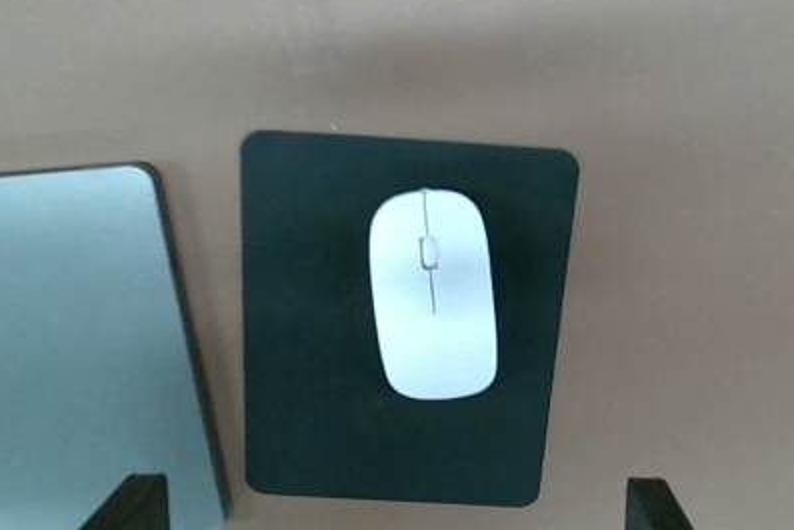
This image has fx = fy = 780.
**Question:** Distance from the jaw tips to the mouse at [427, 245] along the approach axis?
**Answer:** 20.5 cm

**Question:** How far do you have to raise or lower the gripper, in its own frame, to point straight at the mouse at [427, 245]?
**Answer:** up 2.4 cm

